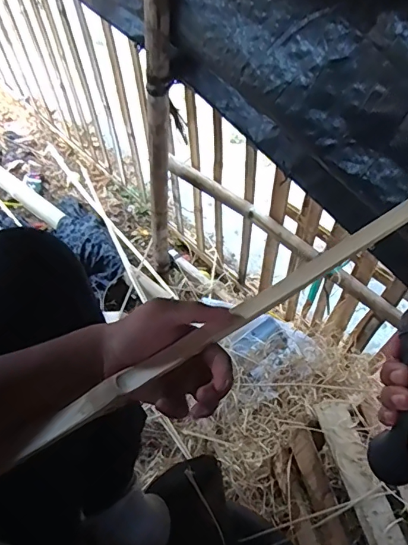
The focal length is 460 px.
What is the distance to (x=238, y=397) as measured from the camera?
1.202m

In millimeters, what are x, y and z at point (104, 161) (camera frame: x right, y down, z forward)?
(-371, -406, 1803)

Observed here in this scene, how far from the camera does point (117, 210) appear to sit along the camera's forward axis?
168.7 centimetres

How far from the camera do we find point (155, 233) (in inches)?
54.86

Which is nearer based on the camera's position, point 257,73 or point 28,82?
point 257,73

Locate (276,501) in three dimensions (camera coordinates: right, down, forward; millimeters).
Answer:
(174, 548, 1024)

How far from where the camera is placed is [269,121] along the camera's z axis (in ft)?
2.970

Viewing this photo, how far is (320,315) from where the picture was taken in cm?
125.3

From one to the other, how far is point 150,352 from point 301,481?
71.1 centimetres

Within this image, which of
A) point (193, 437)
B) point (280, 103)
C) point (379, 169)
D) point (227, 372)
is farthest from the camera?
point (193, 437)

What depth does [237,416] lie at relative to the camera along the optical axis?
1169mm

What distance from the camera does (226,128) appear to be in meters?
2.518

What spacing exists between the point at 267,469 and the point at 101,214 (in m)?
1.051

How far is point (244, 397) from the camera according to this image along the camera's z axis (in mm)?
1202

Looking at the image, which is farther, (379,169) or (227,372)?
(379,169)

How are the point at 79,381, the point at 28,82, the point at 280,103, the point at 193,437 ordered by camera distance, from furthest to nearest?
the point at 28,82 > the point at 193,437 > the point at 280,103 > the point at 79,381

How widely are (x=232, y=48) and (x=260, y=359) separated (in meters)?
0.764

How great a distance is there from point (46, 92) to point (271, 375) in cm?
149.2

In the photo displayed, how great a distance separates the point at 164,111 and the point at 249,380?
2.323 ft

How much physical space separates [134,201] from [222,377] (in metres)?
1.397

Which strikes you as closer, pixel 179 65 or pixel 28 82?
pixel 179 65

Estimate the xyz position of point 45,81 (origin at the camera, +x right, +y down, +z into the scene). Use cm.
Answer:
(-62.5, -74.2, 194.0)

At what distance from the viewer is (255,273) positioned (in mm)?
1550
